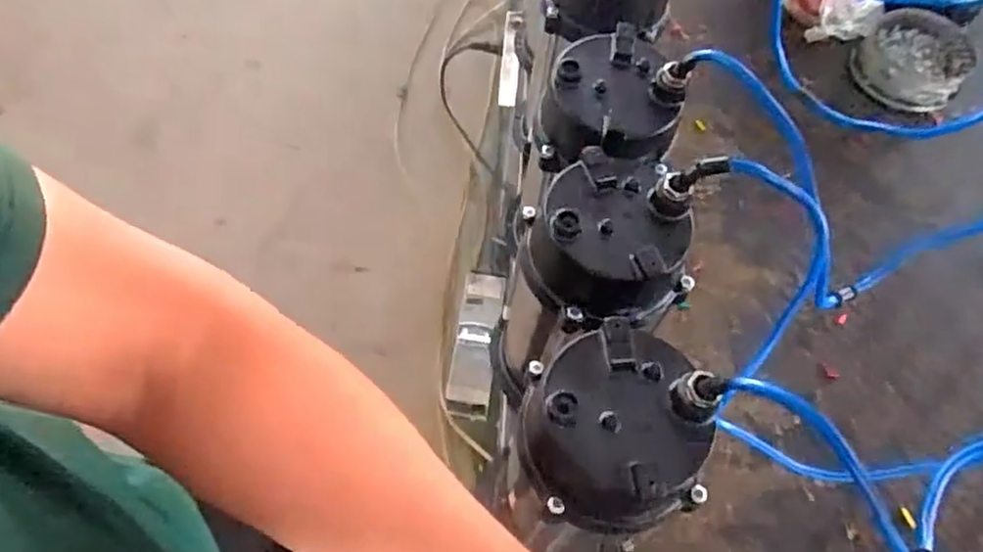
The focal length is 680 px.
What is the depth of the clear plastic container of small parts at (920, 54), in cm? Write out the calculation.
Edge pixels: (870, 31), (958, 91)
True span ≈ 14.7 cm
Span in pixels = √((958 - 870)² + (91 - 31)²) = 107 px
Depth = focal length · true span / span in pixels = 680 · 14.7 / 107 = 93.4 cm
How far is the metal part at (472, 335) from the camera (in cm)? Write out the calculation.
Edge pixels: (485, 273), (465, 413)
True span ≈ 30.0 cm
Span in pixels = √((485 - 465)² + (413 - 273)²) = 141 px
Depth = focal length · true span / span in pixels = 680 · 30.0 / 141 = 144.7 cm
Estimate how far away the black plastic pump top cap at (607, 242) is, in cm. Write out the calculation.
Edge pixels: (526, 237), (692, 236)
True span ≈ 12.5 cm
Span in pixels = √((692 - 526)² + (237 - 236)²) = 166 px
Depth = focal length · true span / span in pixels = 680 · 12.5 / 166 = 51.2 cm
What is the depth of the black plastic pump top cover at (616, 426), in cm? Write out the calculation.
Edge pixels: (618, 319), (618, 534)
True span ≈ 13.8 cm
Span in pixels = 534 - 319 = 215 px
Depth = focal length · true span / span in pixels = 680 · 13.8 / 215 = 43.6 cm
